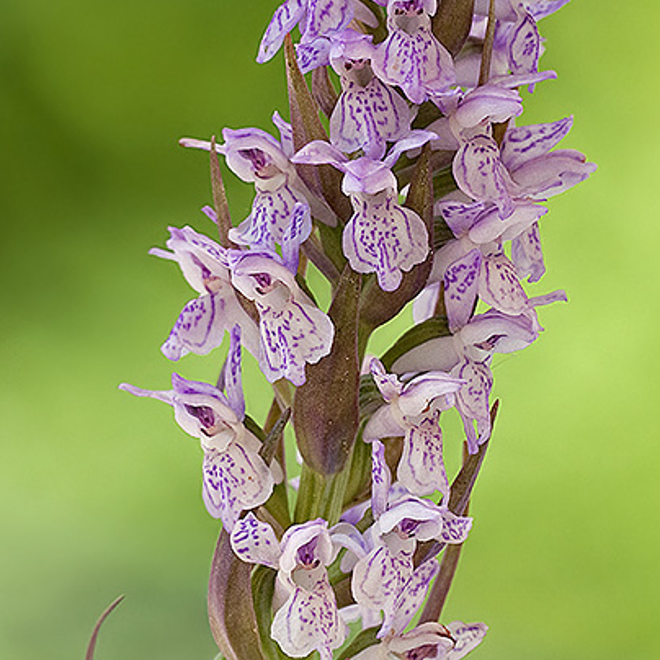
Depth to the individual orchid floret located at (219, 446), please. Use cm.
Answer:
18 cm or so.
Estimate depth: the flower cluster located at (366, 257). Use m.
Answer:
I'd estimate 0.17 m.
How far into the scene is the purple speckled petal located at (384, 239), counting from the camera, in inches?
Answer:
7 in.
